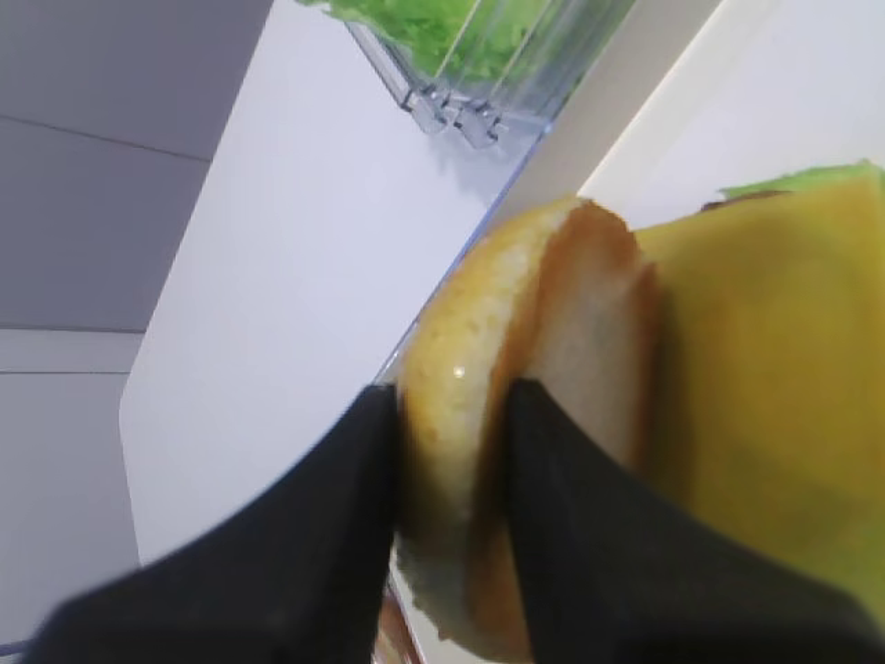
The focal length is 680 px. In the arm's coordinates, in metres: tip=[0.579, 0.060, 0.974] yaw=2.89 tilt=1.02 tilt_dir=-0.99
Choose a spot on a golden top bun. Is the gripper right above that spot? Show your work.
Golden top bun: pixel (477, 346)
Going straight down, the gripper lands at: (701, 459)
Offset right in the picture ≈ 0.014 m (as if seen from straight overhead; perspective puts the point's pixel left of the landing spot)
Offset up in the picture ≈ 0.018 m
Picture right, in the arm's axes = (cos(yaw), sin(yaw)) = (cos(2.89), sin(2.89)) = (-0.969, 0.249)
Picture up, in the arm's axes = (-sin(yaw), cos(yaw)) = (-0.249, -0.969)
Move = offset right × picture right + offset up × picture up = 0.014 × (-0.969, 0.249) + 0.018 × (-0.249, -0.969) = (-0.018, -0.014) m
Goal = tip + move = (0.579, 0.060) + (-0.018, -0.014) = (0.561, 0.046) m
Length of the move = √((-0.018)² + (-0.014)²) = 0.023 m
Lined up (within 0.02 m)? 0.023 ≥ 0.02, so no
